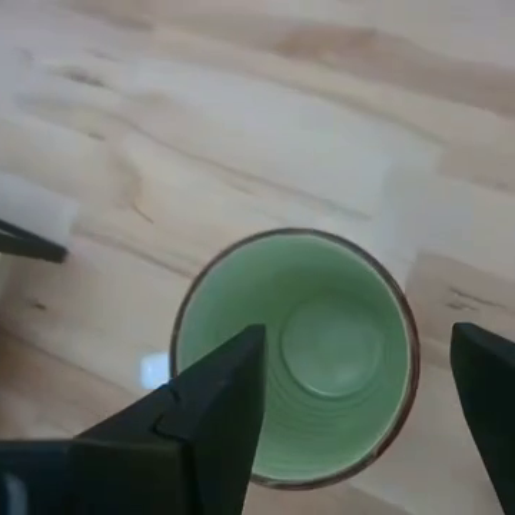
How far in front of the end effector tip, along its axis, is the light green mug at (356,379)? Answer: Roughly 115 mm.
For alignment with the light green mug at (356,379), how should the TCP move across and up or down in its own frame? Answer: 12 mm right, 93 mm down.
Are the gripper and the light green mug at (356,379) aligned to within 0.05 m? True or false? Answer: False
